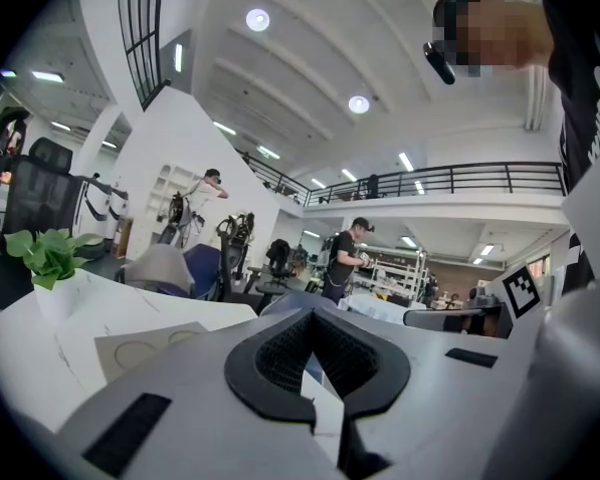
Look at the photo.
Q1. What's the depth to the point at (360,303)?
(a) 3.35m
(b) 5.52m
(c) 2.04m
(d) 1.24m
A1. (d) 1.24m

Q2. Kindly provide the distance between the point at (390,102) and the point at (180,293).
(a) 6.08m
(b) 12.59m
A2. (a) 6.08m

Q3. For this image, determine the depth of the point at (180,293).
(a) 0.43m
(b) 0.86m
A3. (b) 0.86m

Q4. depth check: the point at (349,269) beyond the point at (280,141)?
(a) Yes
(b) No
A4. (b) No

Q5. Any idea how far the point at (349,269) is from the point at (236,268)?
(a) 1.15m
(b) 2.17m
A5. (b) 2.17m

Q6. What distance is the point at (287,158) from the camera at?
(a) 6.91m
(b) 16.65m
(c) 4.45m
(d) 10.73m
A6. (a) 6.91m

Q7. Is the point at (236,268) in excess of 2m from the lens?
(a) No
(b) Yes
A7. (b) Yes

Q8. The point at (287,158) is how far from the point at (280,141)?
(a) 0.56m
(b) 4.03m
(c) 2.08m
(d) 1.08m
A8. (d) 1.08m

